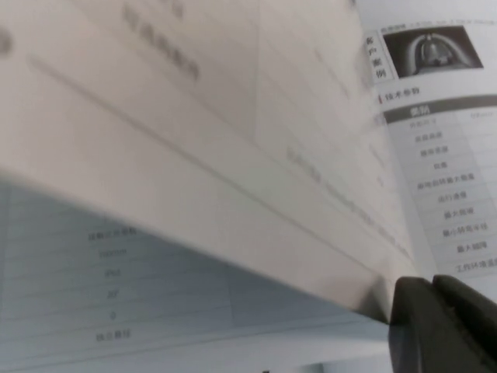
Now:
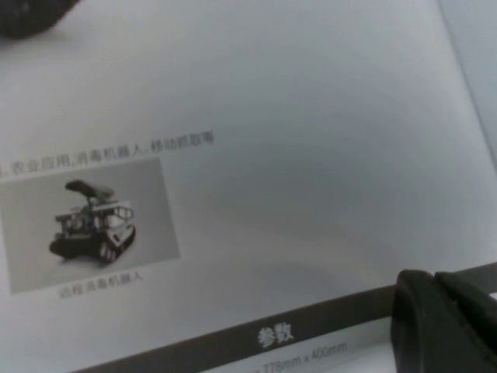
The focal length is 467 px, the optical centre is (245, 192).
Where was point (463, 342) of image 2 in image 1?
on the gripper
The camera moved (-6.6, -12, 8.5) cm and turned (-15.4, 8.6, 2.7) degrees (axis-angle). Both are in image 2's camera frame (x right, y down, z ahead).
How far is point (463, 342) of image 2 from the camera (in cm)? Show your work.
Match in image 1: it moves with the camera, so can't triangulate
Depth by eye ≈ 8.2 cm
